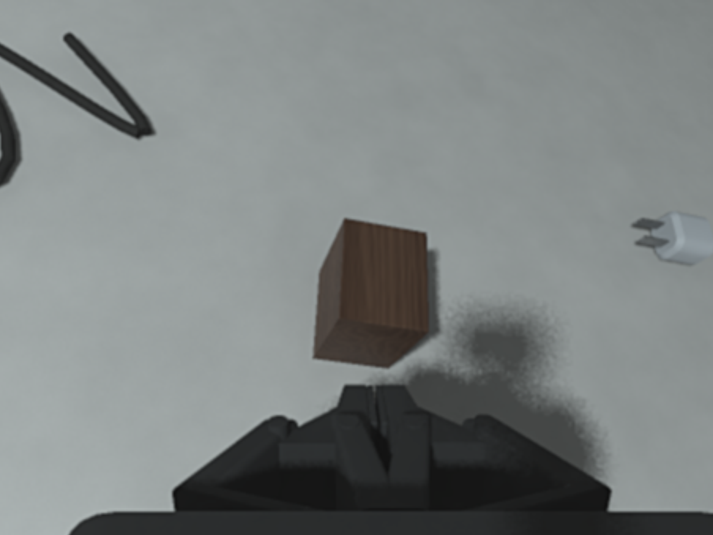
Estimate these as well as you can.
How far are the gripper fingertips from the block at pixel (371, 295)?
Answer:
0.091 metres
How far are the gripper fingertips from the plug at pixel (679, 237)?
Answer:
0.277 metres
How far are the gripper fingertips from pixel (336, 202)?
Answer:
0.186 metres
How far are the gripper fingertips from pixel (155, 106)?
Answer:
0.241 metres
